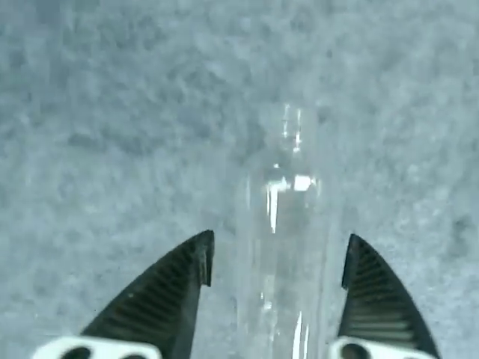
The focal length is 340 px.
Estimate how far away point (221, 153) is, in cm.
14.8
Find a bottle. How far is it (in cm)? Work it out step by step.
Position in the image: (287, 206)
Endpoints: (236, 231), (332, 231)
Size in pixels = 332 − 236 = 96 px
Real size ≈ 4.5 cm
Depth = focal length × real size / size in pixels = 340 × 4.5 / 96 = 15.9 cm
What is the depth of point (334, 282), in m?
0.164
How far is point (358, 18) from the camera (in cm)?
12.9
